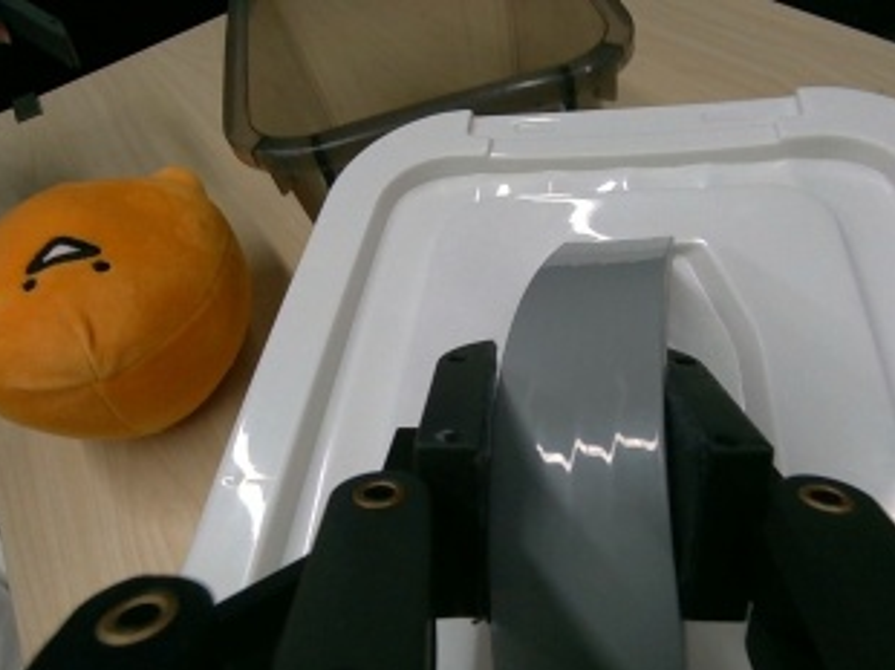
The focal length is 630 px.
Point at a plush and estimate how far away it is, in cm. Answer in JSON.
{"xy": [99, 307], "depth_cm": 24.9}
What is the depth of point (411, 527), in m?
0.065
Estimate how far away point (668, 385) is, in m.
0.086
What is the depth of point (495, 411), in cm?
8.5
